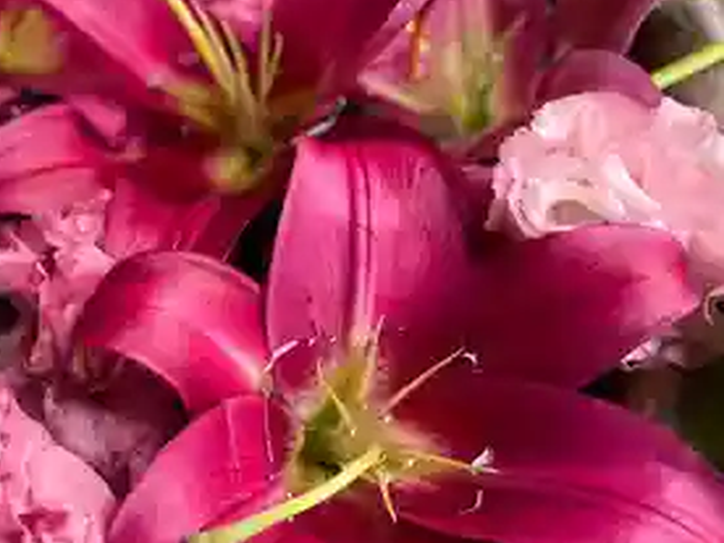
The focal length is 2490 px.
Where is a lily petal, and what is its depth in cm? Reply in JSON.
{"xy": [365, 253], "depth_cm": 61.6}
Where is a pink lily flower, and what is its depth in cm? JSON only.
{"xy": [208, 45], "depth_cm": 65.6}
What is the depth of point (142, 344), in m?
0.59
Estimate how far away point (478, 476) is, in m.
0.59
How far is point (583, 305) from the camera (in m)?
0.59
